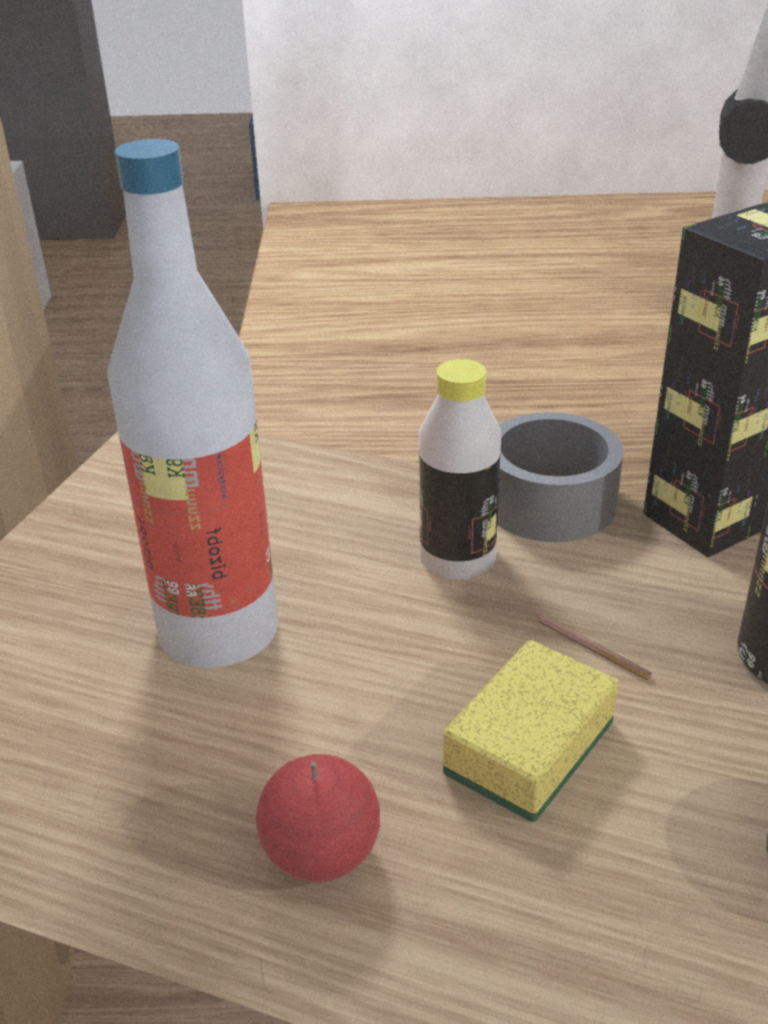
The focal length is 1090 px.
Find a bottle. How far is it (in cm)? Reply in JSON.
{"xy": [188, 432], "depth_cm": 56.7}
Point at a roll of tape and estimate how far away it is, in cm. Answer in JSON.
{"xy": [553, 496], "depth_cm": 73.5}
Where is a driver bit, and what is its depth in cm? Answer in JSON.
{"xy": [595, 647], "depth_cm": 66.3}
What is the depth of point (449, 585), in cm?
72.1
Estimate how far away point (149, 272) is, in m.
0.539
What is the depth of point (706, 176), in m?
1.309
